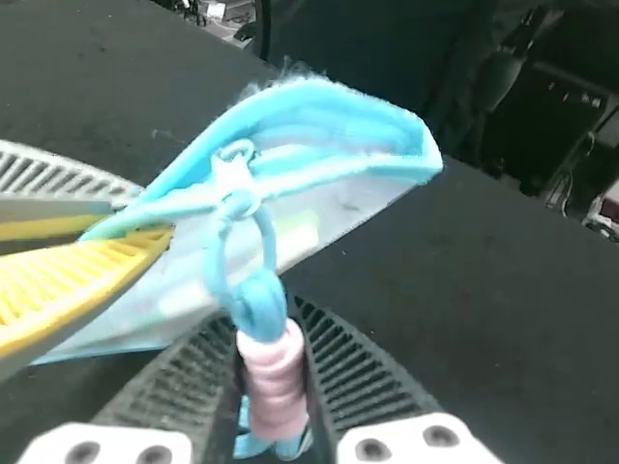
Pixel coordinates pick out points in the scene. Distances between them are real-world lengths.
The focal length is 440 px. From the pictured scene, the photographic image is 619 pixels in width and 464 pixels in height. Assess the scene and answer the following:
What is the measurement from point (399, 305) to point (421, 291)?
2.3 centimetres

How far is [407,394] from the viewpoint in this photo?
9.1cm

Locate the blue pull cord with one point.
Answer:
(253,251)

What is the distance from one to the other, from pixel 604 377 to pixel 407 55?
1.592 feet

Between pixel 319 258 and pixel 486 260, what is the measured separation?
0.14 m

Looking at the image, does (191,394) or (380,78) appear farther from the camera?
(380,78)

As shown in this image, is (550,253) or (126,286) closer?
(126,286)

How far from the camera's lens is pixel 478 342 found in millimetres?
311

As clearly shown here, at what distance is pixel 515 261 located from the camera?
0.36m

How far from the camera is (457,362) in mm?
300

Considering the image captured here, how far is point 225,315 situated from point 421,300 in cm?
23.9

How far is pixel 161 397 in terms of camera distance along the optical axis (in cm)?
8.8

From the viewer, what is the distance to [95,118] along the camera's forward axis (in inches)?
16.03

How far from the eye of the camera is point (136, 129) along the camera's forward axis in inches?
15.96

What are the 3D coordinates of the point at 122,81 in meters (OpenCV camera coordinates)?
(-0.184, -0.150, 0.447)

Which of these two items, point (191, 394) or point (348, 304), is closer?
point (191, 394)

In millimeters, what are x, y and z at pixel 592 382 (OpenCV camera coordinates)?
(200, 106, 303)

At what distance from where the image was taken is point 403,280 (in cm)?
33.5
